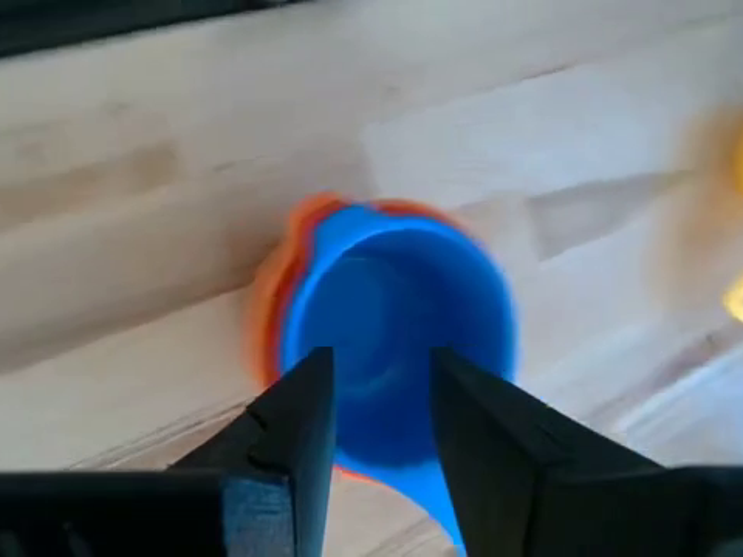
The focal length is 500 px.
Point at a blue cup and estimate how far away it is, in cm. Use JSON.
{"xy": [400, 294], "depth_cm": 18.6}
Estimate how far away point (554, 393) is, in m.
0.245
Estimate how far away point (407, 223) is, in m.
0.147
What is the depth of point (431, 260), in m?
0.168
